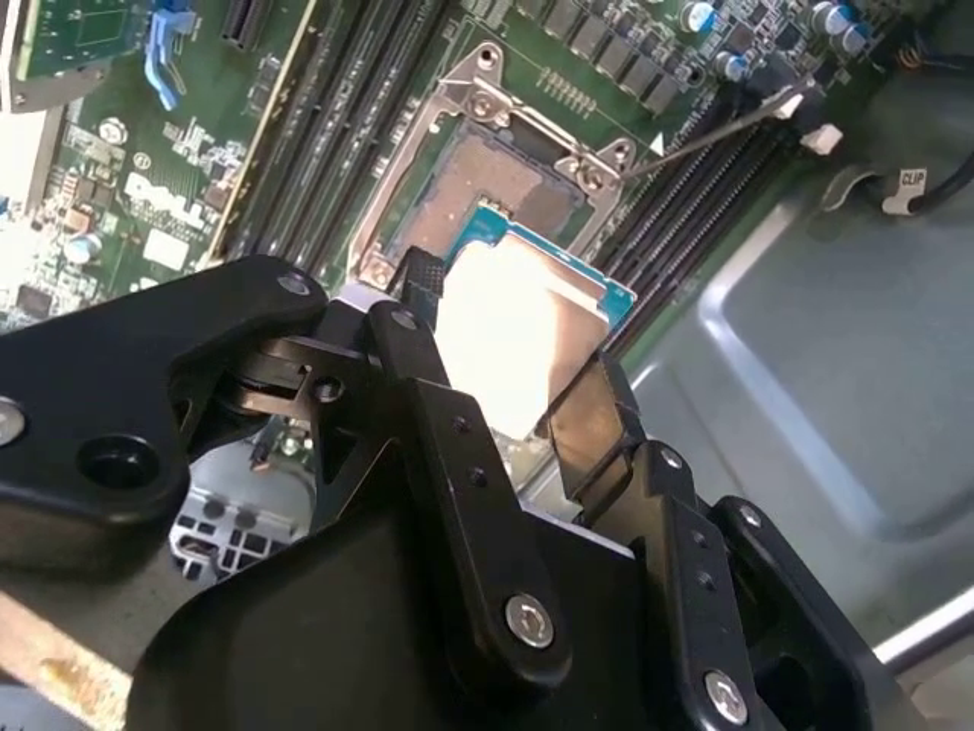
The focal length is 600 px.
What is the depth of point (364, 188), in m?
0.21
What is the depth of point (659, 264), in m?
0.23
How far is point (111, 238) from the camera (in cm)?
21.3
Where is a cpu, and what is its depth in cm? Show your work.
Location: (518, 320)
Edges: (443, 288), (577, 370)
Size in pixels = √((577 - 443)² + (370 - 288)²) = 157 px
Actual size ≈ 4.0 cm
Depth = focal length · actual size / size in pixels = 600 · 4.0 / 157 = 15.3 cm
